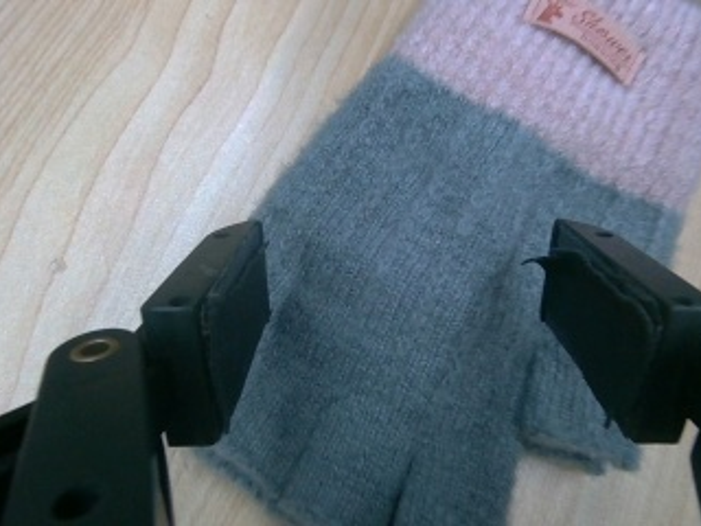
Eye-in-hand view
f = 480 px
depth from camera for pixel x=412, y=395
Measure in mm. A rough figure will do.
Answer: About 115 mm.
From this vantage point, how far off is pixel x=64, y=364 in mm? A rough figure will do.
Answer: About 66 mm.
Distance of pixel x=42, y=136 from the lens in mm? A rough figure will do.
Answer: About 144 mm.
